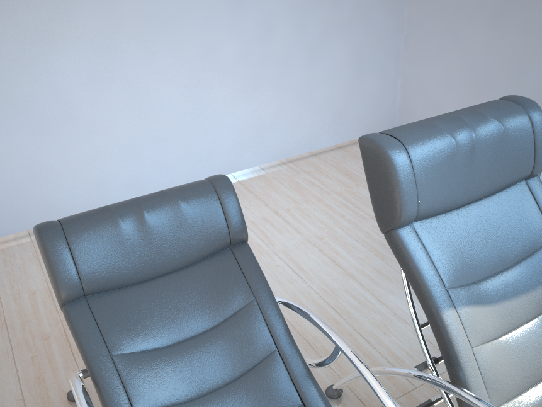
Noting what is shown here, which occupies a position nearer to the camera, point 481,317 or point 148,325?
point 481,317

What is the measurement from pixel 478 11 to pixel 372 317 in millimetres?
2375

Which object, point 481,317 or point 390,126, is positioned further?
point 390,126

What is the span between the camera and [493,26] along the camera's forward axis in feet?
12.5

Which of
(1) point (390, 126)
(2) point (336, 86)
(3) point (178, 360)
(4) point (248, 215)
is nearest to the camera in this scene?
(3) point (178, 360)

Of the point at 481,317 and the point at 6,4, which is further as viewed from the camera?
the point at 6,4

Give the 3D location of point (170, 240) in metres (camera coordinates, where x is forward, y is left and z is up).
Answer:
(2.08, 0.37, -0.14)

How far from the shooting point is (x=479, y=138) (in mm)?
1854

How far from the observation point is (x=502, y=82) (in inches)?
152

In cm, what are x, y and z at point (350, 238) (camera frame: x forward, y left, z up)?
(352, -50, -22)

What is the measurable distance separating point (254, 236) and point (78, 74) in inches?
58.2

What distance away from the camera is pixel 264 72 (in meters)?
4.08

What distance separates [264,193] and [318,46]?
1197 millimetres

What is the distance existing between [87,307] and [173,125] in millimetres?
2159

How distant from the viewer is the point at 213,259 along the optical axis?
2152 millimetres

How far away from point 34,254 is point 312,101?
230 centimetres

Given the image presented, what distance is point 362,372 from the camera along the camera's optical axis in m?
1.70

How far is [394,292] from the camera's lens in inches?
120

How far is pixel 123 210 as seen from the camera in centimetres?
204

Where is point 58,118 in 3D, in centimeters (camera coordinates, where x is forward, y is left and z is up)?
(349, 132, 53)

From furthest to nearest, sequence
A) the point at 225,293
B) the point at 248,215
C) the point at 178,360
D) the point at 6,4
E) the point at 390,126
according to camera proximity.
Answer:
the point at 390,126 > the point at 248,215 > the point at 6,4 > the point at 225,293 > the point at 178,360

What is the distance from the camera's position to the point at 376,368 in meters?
2.06

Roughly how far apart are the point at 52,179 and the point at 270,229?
144cm
